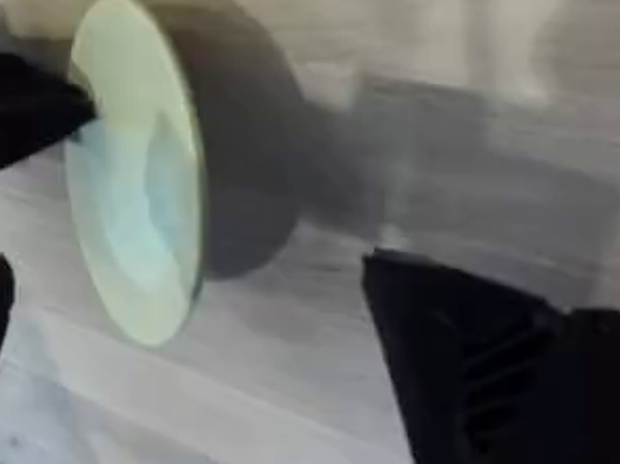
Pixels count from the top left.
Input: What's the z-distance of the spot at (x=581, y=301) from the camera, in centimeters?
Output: About 22.3 cm
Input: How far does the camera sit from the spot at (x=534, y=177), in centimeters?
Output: About 21.4 cm
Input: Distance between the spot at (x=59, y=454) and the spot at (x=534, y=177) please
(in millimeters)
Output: About 304 mm
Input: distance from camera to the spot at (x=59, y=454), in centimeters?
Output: About 40.5 cm
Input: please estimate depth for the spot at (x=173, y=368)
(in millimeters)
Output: About 323 mm
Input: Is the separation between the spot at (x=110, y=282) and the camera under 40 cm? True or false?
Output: True
